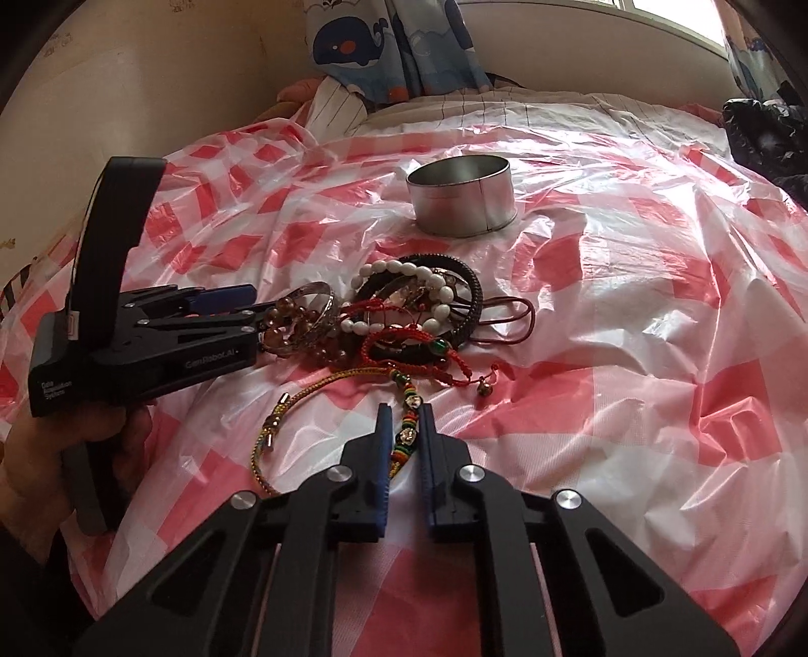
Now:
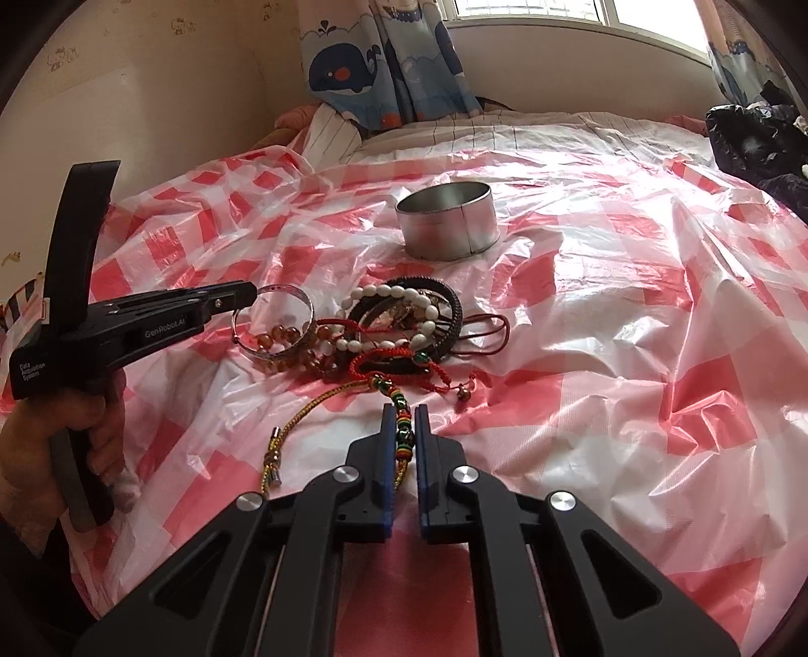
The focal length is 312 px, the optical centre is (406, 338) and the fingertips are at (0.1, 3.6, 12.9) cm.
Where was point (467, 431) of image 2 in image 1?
[492, 432]
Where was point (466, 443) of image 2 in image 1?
[492, 447]
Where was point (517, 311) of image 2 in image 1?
[540, 295]
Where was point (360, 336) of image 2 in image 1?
[369, 316]
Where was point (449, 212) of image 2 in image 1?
[465, 185]
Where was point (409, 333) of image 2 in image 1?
[423, 316]
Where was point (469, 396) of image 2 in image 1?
[490, 391]
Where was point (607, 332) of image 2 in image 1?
[636, 325]
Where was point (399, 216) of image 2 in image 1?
[410, 188]
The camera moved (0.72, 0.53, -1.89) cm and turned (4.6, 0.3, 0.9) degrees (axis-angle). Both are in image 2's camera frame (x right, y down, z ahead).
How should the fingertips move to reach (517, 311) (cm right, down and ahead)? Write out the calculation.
Match in image 1: (540, 295)
Lens distortion: too large to triangulate
Estimated depth ≈ 19.7 cm
Right of the camera ≈ 7.4 cm
Down from the camera ≈ -1.8 cm
From the fingertips = (right, down, depth) - fingertips = (7.4, -1.8, 19.7) - (0.1, 3.6, 12.9) = (7.3, -5.4, 6.8) cm
Between the fingers? no
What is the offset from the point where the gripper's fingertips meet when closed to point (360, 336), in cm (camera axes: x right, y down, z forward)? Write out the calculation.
Match in image 1: (369, 316)
Lens distortion: small
Without the rotation = (369, 316) rotated by (-4.6, -0.3, -0.9) degrees = (367, 342)
Shift in x = 367 - 360 = 7 px, too small to triangulate
Estimated depth ≈ 20.3 cm
Right of the camera = (x - centre x) · depth / focal length = (360 - 406) · 20.3 / 312 = -3.0 cm
Down from the camera = (y - centre y) · depth / focal length = (336 - 338) · 20.3 / 312 = -0.1 cm
From the fingertips = (right, down, depth) - fingertips = (-3.0, -0.1, 20.3) - (0.1, 3.6, 12.9) = (-3.1, -3.7, 7.4) cm
Between the fingers? no
